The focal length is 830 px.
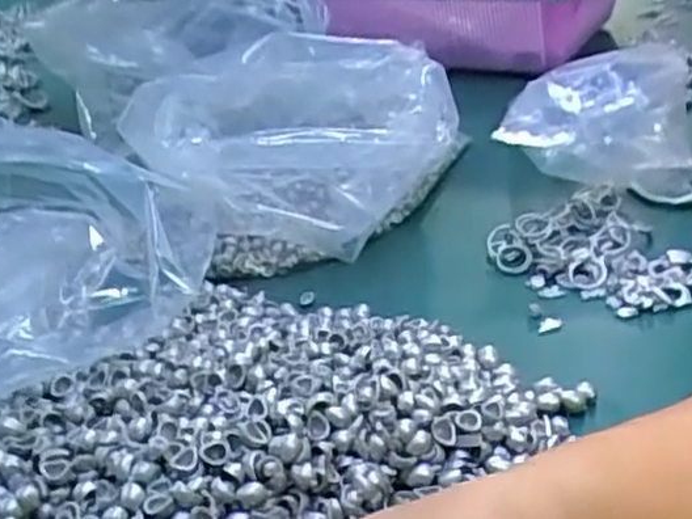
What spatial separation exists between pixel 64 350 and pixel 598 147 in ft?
1.13

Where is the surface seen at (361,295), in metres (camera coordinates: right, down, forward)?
(0.009, 0.021, 0.481)

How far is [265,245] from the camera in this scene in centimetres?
52.4

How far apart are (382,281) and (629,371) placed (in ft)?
0.48

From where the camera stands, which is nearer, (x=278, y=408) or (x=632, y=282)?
(x=278, y=408)

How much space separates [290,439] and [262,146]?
0.654 ft

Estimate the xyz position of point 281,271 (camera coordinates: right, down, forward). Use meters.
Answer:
(-0.041, 0.008, 0.530)

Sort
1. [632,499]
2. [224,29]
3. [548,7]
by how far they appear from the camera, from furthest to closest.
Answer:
[224,29]
[548,7]
[632,499]

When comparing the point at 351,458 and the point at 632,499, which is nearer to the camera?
the point at 632,499

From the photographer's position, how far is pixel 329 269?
1.721ft

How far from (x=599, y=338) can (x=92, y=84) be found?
500 millimetres

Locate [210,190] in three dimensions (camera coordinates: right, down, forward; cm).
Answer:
(-8.0, -4.1, 48.8)

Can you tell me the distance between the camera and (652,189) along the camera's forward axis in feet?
1.75

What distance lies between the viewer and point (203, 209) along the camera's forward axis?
1.622ft

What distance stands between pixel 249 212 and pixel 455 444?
202 millimetres

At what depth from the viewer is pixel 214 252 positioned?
1.721ft

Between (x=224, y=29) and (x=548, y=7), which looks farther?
(x=224, y=29)

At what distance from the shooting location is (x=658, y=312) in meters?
0.44

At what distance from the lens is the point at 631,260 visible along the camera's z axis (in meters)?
0.48

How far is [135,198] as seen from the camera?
489 mm

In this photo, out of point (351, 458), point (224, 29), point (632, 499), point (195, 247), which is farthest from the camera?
point (224, 29)

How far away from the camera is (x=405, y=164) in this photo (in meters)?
0.53

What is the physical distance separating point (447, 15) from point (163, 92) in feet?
0.88
